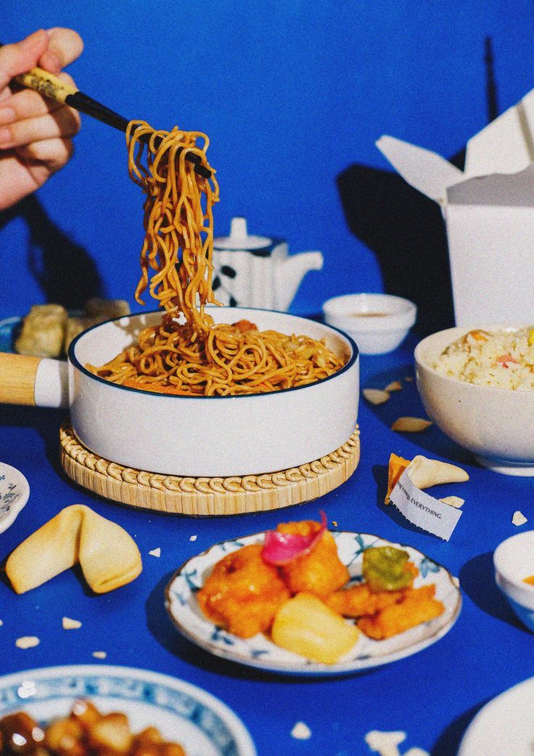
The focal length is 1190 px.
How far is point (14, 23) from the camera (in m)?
1.085
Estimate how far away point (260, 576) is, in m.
0.590
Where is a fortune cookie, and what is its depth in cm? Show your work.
Position in the image: (73, 548)
Edges: (8, 558), (136, 548)
Size in the image = √((136 - 8)² + (558 - 548)²) = 128 px
True size ≈ 7.0 cm
Depth = focal length · true size / size in the image = 1190 · 7.0 / 128 = 65.1 cm
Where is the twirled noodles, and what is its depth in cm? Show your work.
Position in the image: (191, 289)
Edges: (137, 121), (233, 393)
Size in the image = √((233 - 137)² + (393 - 121)²) = 288 px
True size ≈ 18.6 cm
Depth = focal length · true size / size in the image = 1190 · 18.6 / 288 = 76.9 cm
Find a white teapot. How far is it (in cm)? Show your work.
Position in the image: (257, 269)
Edges: (213, 262), (319, 270)
Size in the image = √((319 - 213)² + (270 - 262)²) = 106 px
True size ≈ 9.2 cm
Depth = focal length · true size / size in the image = 1190 · 9.2 / 106 = 103.3 cm
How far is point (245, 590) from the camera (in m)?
0.586
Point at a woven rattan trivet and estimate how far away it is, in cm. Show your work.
Position in the image: (207, 489)
Edges: (67, 473), (341, 484)
Size in the image = √((341 - 67)² + (484 - 473)²) = 274 px
True size ≈ 16.3 cm
Depth = focal length · true size / size in the image = 1190 · 16.3 / 274 = 70.8 cm
